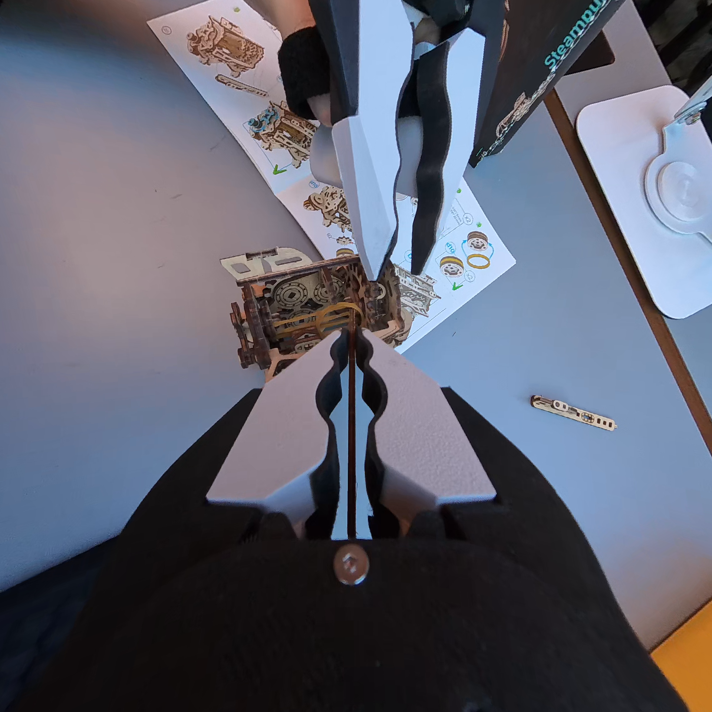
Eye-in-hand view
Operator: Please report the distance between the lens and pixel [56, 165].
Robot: 7.7 inches
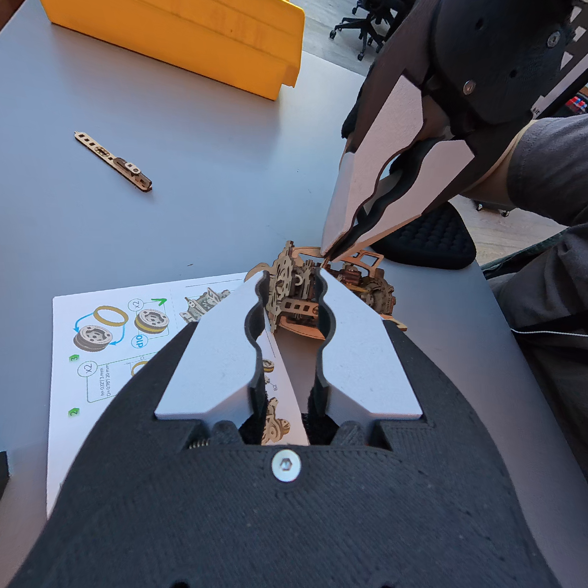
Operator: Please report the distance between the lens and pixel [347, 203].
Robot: 5.9 inches
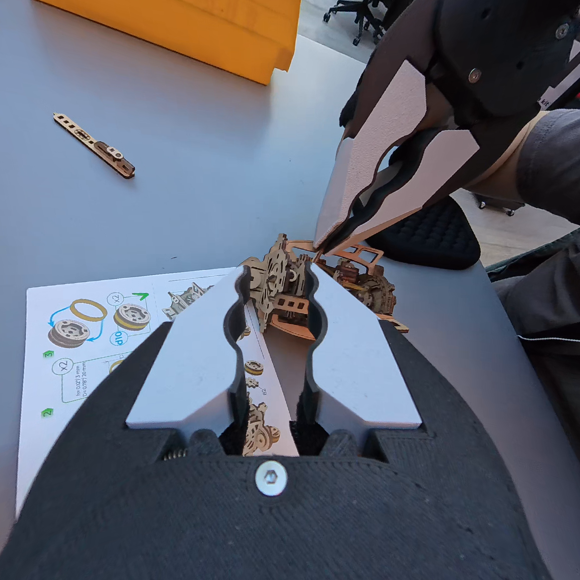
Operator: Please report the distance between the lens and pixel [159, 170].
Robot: 9.5 inches
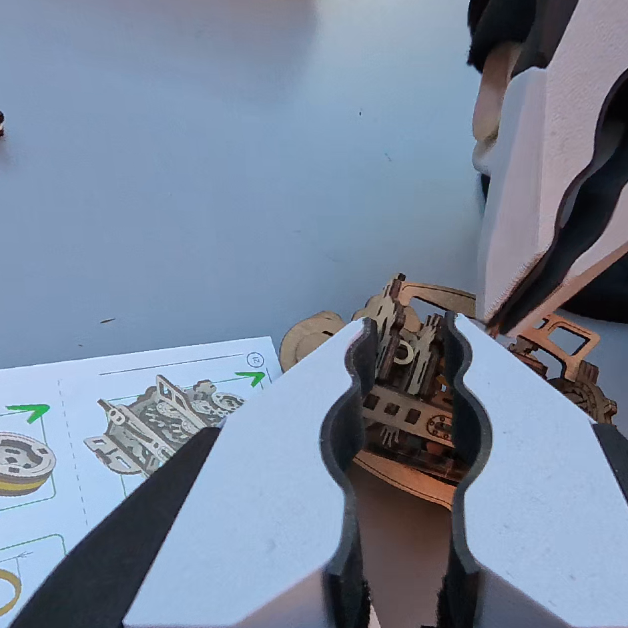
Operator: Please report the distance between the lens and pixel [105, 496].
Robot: 6.7 inches
